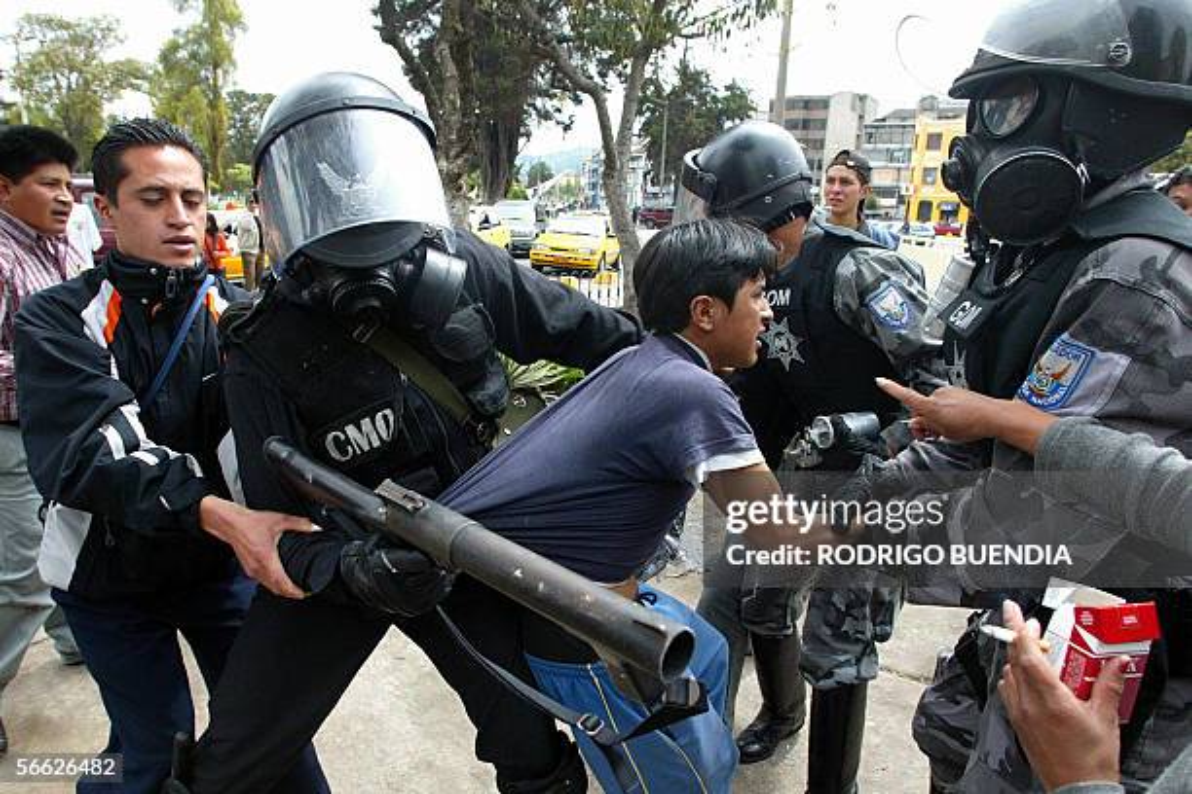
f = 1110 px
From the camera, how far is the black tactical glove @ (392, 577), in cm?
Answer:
Seen from the camera, the black tactical glove @ (392, 577) lies at a depth of 118cm.
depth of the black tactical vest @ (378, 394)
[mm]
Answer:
Measured from the camera, the black tactical vest @ (378, 394) is 1342mm away.
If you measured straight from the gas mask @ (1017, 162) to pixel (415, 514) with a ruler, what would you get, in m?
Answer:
The gas mask @ (1017, 162) and pixel (415, 514) are 0.73m apart.
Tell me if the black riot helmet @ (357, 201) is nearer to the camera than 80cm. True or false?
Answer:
false
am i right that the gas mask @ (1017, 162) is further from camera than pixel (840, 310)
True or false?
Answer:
false
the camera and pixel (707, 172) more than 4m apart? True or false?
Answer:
false
